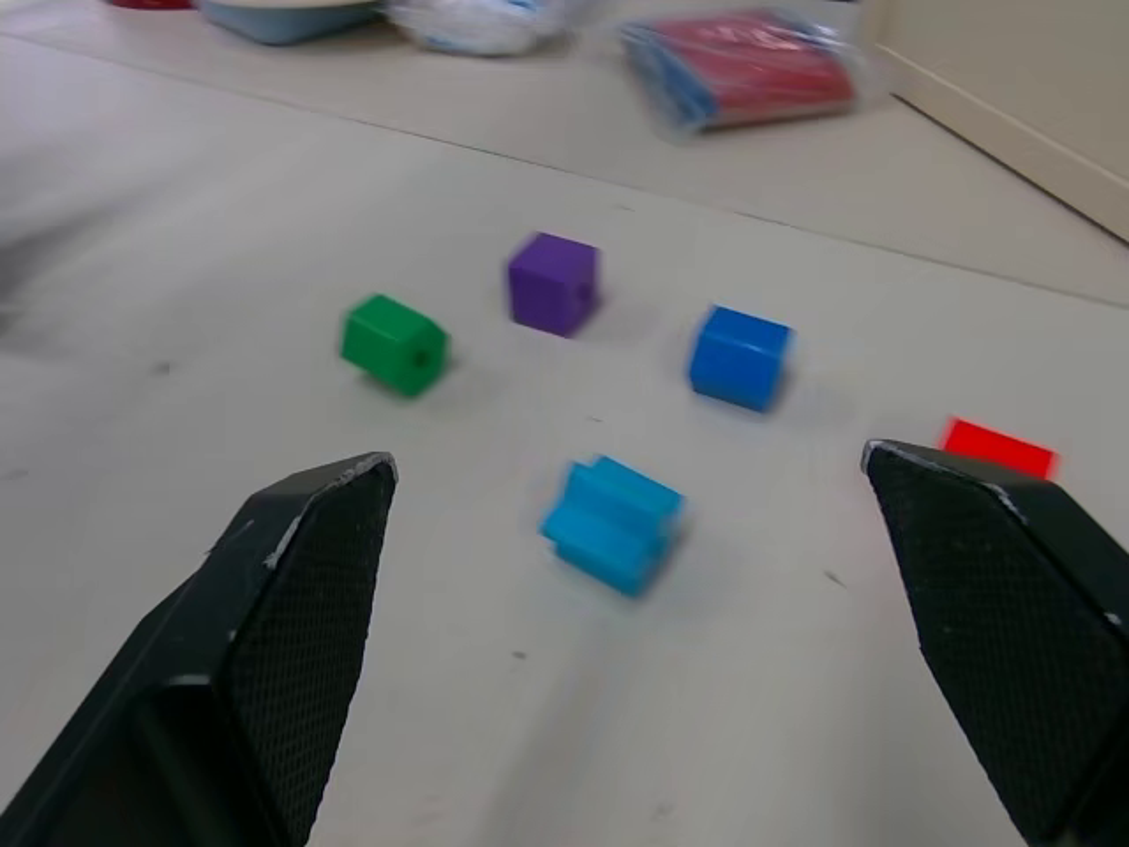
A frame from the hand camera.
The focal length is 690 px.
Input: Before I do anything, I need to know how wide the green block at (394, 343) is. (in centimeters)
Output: About 3.9 cm across.
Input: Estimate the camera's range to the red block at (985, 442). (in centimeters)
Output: Around 19.5 cm.
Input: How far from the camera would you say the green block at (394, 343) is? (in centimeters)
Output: I'd say 24.6 cm.
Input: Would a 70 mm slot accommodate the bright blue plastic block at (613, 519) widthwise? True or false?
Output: true
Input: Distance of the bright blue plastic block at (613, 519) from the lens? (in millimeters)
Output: It's 193 mm away.
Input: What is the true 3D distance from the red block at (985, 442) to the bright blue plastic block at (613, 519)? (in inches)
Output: approx 4.3 in
